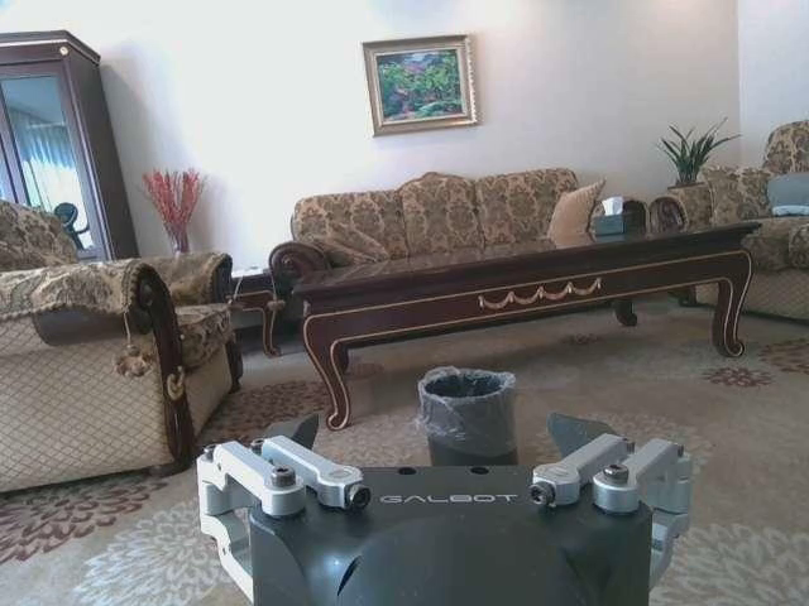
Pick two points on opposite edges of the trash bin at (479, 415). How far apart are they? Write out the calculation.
Physical size ≈ 21.3 cm
Edge pixels: (420, 417), (512, 415)
Size in pixels = √((512 − 420)² + (417 − 415)²) = 92 px
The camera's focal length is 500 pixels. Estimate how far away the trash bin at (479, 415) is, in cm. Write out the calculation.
Depth = focal length × physical size / size in pixels = 500 × 21.3 / 92 = 115.8 cm
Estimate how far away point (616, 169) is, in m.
3.915
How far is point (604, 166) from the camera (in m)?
3.901
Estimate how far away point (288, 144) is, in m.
3.584
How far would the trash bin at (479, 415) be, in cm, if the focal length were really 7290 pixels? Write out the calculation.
Depth = focal length × physical size / size in pixels = 7290 × 21.3 / 92 = 1687.8 cm
